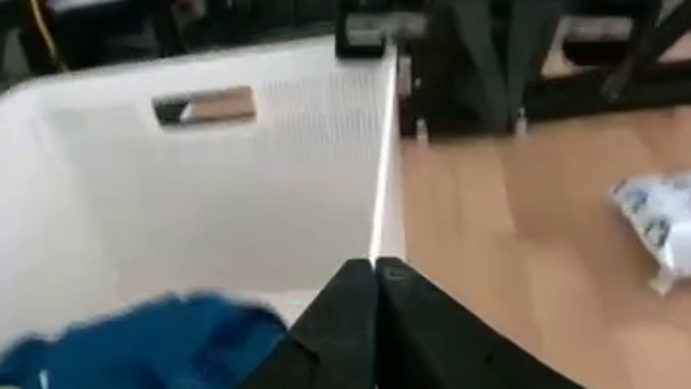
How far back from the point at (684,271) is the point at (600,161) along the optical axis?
0.165 m
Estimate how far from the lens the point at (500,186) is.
0.638 m
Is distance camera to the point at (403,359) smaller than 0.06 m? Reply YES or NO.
NO
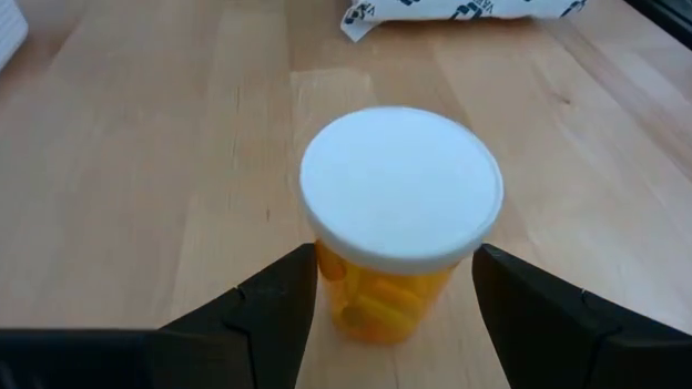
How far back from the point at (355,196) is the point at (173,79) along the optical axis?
0.137 m
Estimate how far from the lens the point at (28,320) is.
0.124 m
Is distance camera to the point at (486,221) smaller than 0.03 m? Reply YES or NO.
NO
